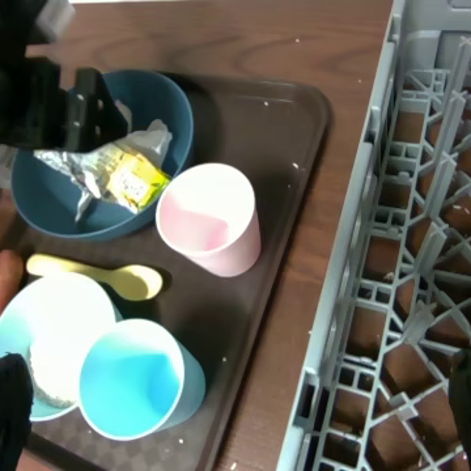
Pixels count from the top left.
Q: Estimate how far the carrot at (7, 270) sits to the left or right of the gripper tips. Tell me briefly.
A: Around 22.4 cm left.
Q: Estimate how far the blue cup at (144, 381) sits to the left or right of the gripper tips. Tell me briefly.
A: Around 7.3 cm left.
Q: Estimate how far the pale pink cup at (207, 220) sits to the left or right of the gripper tips. Tell me briefly.
A: Around 2.2 cm left.
